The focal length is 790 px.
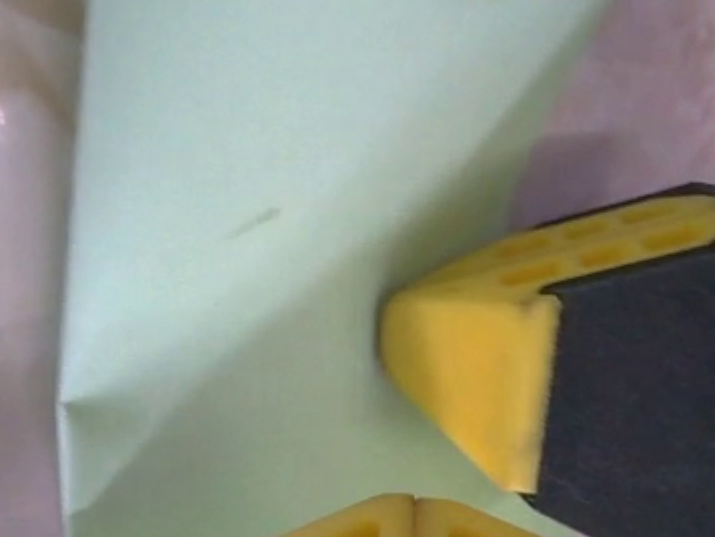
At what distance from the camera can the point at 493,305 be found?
12.1cm

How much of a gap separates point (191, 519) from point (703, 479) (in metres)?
0.080

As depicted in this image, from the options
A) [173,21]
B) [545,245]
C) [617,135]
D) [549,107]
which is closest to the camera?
[173,21]

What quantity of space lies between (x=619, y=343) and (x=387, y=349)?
4.6cm

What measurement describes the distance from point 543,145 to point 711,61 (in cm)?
8.2

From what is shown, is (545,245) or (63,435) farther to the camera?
(545,245)

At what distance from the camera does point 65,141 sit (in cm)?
10.2

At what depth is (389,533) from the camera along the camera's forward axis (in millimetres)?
81

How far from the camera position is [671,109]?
206mm

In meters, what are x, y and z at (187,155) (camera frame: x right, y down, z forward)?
(-0.024, -0.016, 0.114)

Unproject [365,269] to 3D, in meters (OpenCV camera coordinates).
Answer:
(0.002, 0.000, 0.142)

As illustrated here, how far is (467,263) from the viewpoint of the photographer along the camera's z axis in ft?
0.488

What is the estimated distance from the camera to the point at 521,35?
0.518ft

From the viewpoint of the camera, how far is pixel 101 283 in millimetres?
109

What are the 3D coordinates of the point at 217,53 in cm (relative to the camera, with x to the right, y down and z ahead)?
(-2.0, -3.1, 11.4)

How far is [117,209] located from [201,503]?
0.050 m

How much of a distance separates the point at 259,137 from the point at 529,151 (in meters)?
0.069

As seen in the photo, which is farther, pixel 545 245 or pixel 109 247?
pixel 545 245

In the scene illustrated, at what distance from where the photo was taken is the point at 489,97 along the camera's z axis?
0.155m

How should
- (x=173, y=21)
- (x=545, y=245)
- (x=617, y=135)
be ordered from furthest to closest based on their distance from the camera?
(x=617, y=135), (x=545, y=245), (x=173, y=21)

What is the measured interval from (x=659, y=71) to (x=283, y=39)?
119mm

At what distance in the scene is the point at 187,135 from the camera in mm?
113

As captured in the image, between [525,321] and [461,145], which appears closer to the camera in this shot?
[525,321]
